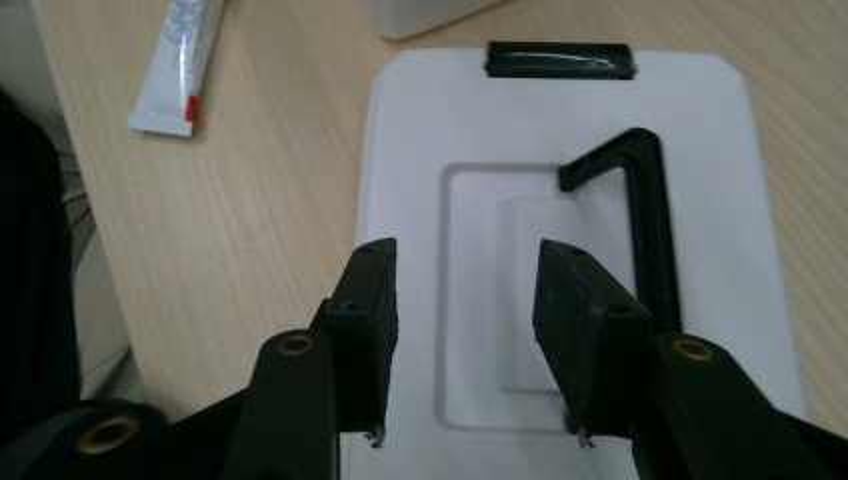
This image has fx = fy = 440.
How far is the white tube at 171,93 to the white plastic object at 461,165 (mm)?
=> It comes to 158 millimeters.
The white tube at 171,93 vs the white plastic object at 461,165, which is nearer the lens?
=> The white plastic object, I think.
